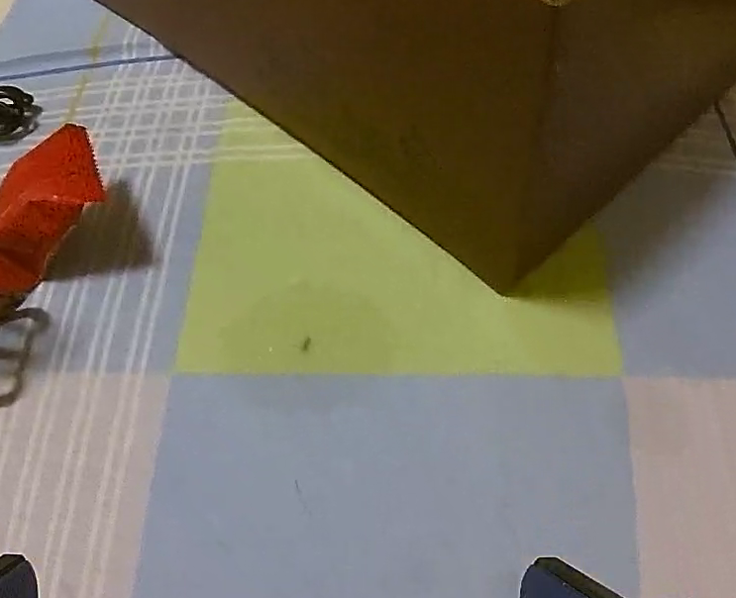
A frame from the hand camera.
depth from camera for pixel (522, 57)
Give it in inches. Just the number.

7.5

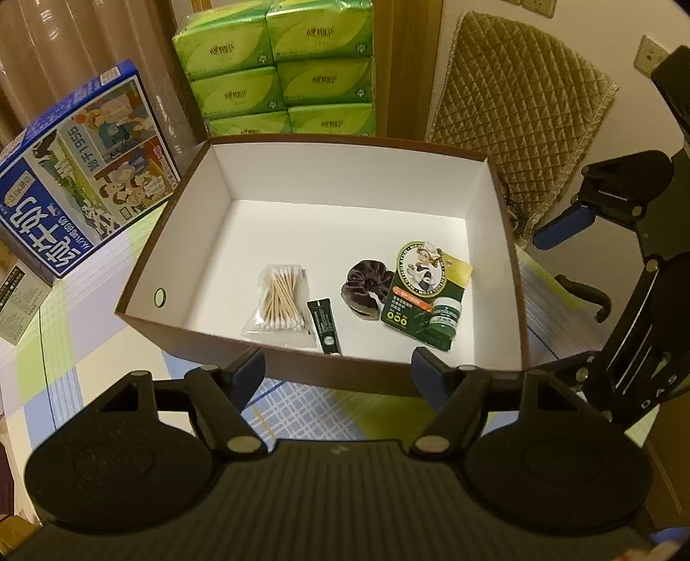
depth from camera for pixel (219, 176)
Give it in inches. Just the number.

15.3

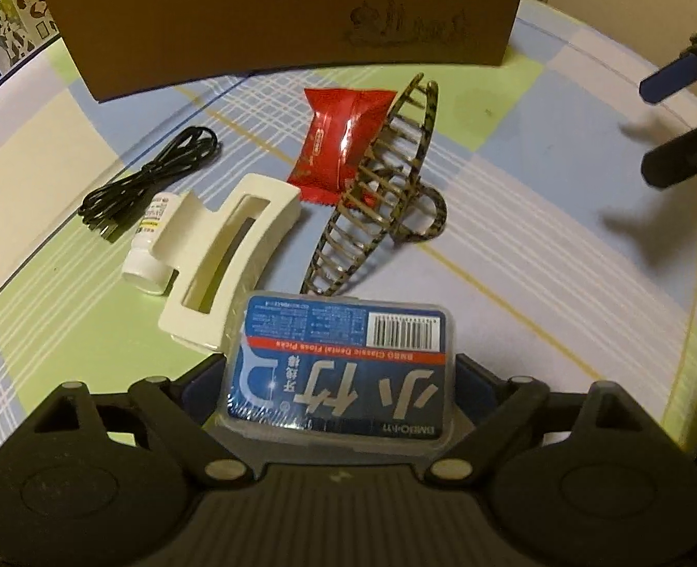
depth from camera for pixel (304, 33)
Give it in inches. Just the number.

8.8

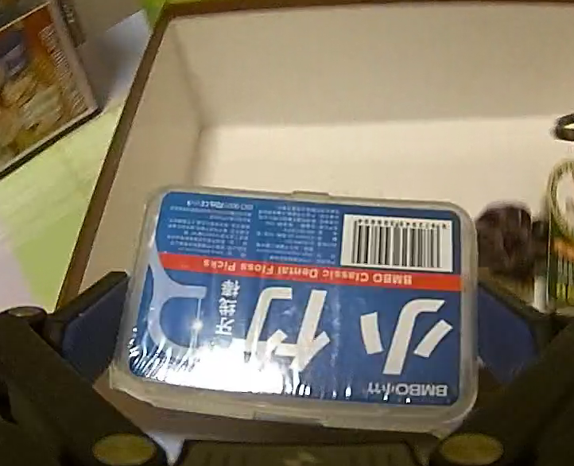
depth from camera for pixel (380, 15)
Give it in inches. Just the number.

14.1

